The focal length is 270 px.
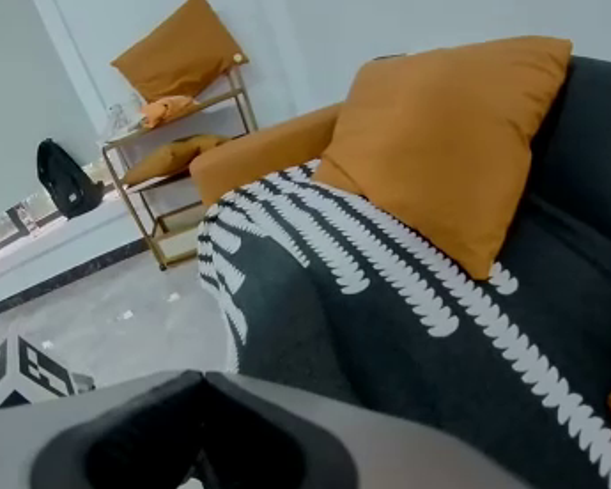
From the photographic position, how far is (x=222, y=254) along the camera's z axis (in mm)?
607

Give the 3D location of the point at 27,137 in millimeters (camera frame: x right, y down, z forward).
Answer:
(-1361, -573, 783)

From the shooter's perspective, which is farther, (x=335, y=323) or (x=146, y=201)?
(x=146, y=201)

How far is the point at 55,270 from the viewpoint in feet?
3.48

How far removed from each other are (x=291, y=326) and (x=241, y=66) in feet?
3.94

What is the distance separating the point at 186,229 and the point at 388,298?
3.197ft

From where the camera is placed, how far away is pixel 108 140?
799mm

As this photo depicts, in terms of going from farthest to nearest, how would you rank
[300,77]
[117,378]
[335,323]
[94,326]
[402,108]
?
1. [300,77]
2. [94,326]
3. [117,378]
4. [402,108]
5. [335,323]

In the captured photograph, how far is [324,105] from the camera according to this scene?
44.12 inches

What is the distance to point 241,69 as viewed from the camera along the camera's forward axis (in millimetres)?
1079

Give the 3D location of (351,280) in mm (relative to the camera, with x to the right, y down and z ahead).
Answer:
(72, 56, 427)

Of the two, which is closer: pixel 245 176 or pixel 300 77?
pixel 245 176

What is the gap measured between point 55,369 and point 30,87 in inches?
59.41

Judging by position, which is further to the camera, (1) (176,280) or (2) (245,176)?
(1) (176,280)

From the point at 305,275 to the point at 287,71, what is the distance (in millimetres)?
1121

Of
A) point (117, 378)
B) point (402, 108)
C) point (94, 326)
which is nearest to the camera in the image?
point (402, 108)

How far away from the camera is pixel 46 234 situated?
37.53 inches

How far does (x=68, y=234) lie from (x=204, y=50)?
3.858ft

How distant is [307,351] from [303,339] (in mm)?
19

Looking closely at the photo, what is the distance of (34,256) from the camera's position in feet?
3.13

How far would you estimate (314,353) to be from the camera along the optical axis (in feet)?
1.10

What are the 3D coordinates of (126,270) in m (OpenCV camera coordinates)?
(-0.938, 0.150, 1.183)

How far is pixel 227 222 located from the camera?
657mm
